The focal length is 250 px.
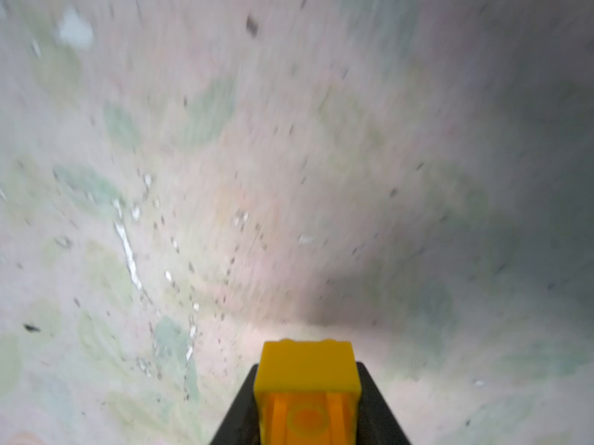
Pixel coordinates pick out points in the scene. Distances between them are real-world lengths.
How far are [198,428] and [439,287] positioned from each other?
148 mm

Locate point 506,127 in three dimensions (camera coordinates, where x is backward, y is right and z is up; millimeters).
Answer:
(-104, 88, 37)

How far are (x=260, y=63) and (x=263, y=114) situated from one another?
0.019 m

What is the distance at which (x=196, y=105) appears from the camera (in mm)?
112

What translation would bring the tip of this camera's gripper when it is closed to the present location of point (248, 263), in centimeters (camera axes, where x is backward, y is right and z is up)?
(-2.9, -2.5, 3.5)

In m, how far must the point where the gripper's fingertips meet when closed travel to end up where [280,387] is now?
0.024

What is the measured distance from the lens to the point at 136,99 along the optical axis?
0.372 feet

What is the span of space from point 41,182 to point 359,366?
16.1 centimetres

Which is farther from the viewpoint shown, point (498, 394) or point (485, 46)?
point (498, 394)

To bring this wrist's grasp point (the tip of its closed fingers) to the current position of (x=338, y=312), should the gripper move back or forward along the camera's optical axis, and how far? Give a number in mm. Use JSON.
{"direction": "forward", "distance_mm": 29}

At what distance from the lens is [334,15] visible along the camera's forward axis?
0.335ft

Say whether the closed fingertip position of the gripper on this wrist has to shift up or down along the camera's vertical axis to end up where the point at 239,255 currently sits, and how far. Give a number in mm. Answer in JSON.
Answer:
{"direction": "up", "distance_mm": 38}

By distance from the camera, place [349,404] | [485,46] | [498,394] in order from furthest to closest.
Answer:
1. [498,394]
2. [485,46]
3. [349,404]

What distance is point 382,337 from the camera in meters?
0.122

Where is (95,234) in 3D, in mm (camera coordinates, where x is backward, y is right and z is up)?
(-125, -98, -6)

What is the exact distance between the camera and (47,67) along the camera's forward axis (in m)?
0.114

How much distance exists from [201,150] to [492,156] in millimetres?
126

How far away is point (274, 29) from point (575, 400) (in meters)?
0.219

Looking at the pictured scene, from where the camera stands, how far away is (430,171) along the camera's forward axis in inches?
4.28

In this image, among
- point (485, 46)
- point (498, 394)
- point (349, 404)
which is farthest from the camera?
point (498, 394)

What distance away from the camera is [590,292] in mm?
111

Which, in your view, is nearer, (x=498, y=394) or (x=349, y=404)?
(x=349, y=404)

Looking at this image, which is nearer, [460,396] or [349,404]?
[349,404]

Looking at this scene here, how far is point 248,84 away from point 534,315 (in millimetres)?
164

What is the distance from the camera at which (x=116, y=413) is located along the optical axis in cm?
14.2

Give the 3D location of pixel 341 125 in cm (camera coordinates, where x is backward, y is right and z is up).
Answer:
(-10.9, 1.9, 3.9)

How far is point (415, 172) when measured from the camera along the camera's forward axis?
10.9 centimetres
